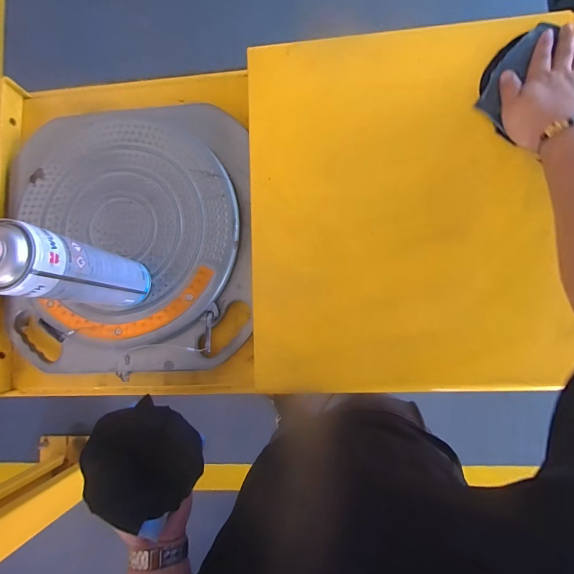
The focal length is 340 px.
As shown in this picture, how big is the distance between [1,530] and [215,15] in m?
2.783

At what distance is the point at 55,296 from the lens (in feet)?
1.084

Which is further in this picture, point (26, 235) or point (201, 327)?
point (201, 327)

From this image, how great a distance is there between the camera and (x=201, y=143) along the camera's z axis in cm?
49.3

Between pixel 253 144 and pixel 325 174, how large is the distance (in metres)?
0.110

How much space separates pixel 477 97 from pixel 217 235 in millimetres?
393

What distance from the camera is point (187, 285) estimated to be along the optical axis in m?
0.471

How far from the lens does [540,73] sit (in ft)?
1.397

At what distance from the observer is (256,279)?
0.466 meters

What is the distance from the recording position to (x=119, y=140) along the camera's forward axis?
0.495 metres

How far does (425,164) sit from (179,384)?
0.478 metres

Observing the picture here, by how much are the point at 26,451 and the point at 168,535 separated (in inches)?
70.52

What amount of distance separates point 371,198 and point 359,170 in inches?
1.73

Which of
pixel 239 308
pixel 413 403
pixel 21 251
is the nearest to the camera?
pixel 21 251

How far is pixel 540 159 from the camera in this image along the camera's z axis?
0.408 meters

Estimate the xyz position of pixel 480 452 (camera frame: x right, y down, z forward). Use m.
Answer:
(0.301, 0.257, 0.532)

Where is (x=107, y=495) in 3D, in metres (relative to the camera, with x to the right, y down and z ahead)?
(-0.217, 0.251, 0.413)

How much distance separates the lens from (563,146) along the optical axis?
1.219ft

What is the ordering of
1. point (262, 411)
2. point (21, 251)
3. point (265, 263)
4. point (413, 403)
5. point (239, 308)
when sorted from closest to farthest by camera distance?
point (21, 251)
point (265, 263)
point (239, 308)
point (413, 403)
point (262, 411)

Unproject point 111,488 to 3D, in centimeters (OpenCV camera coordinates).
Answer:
(-21.3, 24.4, 41.5)

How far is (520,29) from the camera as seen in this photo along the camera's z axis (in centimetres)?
45.3

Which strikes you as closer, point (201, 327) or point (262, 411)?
point (201, 327)
